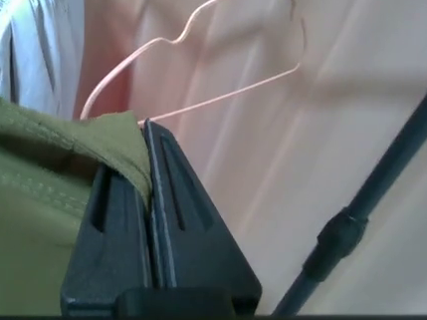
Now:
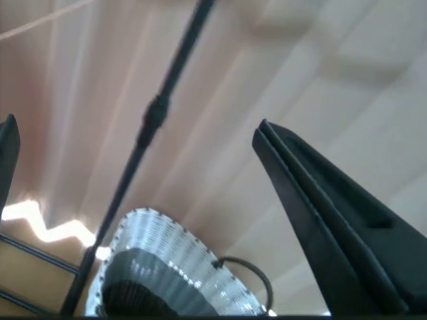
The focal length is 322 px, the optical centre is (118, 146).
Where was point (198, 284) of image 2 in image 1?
out of view
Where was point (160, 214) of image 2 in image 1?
out of view
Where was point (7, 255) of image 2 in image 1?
out of view
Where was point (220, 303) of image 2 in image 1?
out of view
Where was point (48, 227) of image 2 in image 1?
out of view
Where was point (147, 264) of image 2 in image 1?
out of view
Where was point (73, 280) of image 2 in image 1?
out of view
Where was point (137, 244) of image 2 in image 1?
out of view
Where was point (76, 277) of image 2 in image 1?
out of view
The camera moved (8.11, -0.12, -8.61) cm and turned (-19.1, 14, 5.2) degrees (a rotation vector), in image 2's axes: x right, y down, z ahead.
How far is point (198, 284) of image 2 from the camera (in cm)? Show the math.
In image 1: out of view, so can't triangulate
Depth ~ 80.5 cm
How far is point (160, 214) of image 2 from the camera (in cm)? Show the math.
In image 1: out of view, so can't triangulate
Depth ~ 82.0 cm
